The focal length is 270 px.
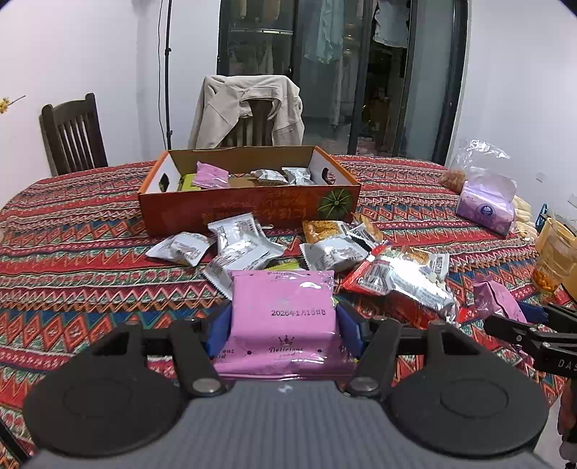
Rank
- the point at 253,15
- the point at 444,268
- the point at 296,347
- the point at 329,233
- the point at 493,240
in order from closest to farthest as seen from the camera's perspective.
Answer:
the point at 296,347 < the point at 444,268 < the point at 329,233 < the point at 493,240 < the point at 253,15

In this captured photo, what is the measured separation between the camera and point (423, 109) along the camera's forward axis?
2.13 metres

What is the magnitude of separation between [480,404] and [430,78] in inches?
110.59

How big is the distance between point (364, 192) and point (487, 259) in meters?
0.29

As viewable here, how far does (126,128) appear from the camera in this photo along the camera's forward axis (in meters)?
1.39

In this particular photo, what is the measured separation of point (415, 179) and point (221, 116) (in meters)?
0.95

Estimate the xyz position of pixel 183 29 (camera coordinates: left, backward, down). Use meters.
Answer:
(0.714, -1.322, -1.456)

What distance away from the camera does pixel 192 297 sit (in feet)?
0.90

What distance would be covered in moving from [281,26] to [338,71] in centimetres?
68.9

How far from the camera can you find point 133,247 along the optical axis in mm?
337

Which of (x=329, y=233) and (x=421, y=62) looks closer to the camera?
(x=329, y=233)

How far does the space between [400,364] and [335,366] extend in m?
0.14

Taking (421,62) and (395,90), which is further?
(395,90)

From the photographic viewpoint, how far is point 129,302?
257mm

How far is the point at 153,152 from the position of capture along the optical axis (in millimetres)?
1775

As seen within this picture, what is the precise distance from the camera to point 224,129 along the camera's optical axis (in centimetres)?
120.6

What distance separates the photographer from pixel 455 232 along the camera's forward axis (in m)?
0.44

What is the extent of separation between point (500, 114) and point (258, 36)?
7.581ft

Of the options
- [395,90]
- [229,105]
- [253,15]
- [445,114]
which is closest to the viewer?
[229,105]

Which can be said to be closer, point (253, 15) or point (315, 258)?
point (315, 258)

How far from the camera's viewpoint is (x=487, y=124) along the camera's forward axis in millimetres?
1924

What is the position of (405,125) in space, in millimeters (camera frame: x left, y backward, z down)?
(-1122, -2204, -1094)

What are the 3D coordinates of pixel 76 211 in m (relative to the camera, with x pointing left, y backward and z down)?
(0.412, -0.408, -0.056)
